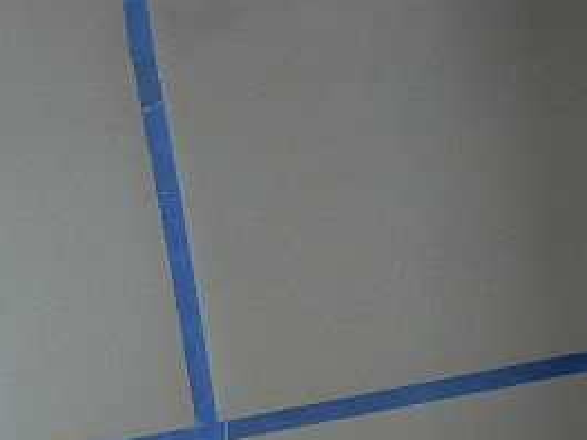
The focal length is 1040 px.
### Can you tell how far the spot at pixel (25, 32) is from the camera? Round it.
43 centimetres

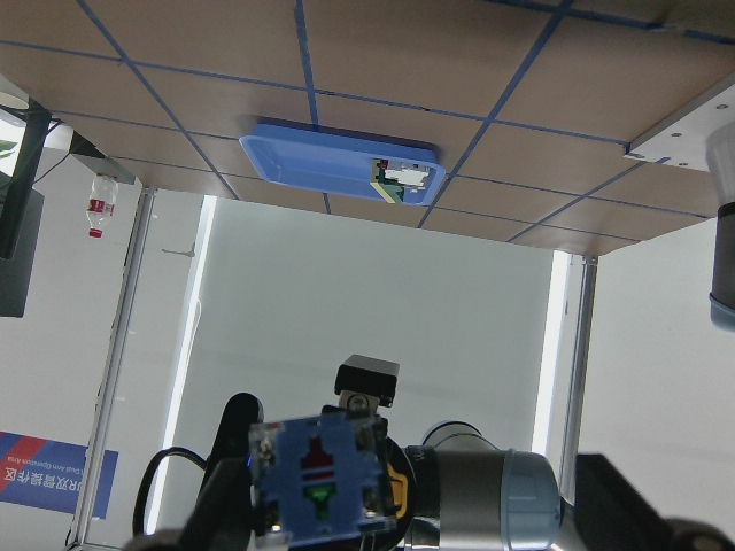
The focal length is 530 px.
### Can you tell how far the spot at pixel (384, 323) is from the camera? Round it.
246 centimetres

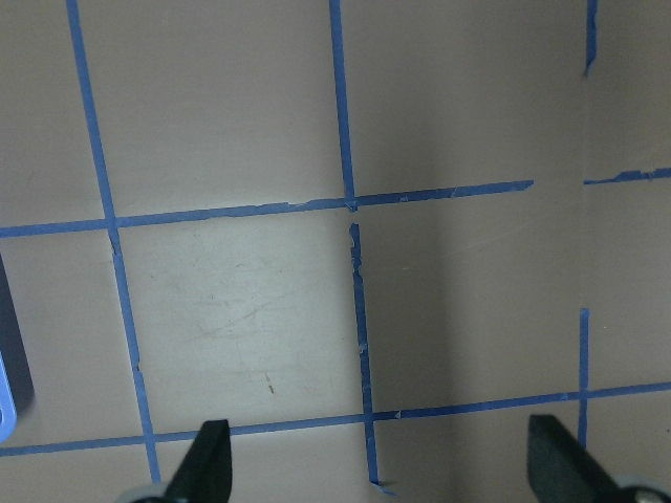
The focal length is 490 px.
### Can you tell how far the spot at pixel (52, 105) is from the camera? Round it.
46 centimetres

